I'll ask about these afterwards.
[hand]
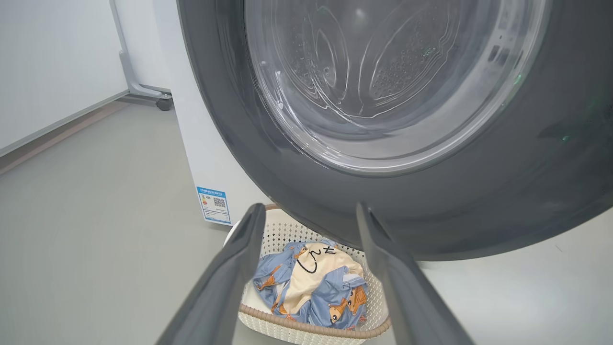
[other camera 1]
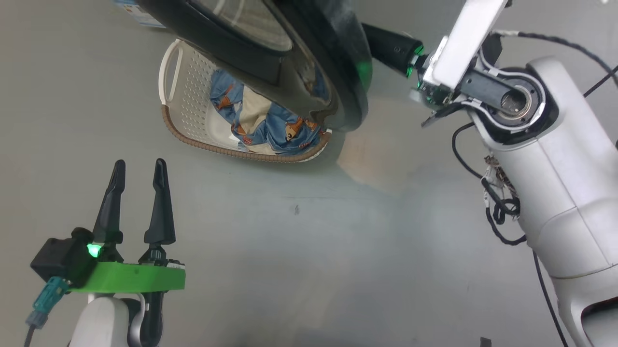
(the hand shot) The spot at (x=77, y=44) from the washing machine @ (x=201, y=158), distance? About 27.2 in
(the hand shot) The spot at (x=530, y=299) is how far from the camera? About 20.4 in
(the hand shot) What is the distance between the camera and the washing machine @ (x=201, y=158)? About 18.4 in
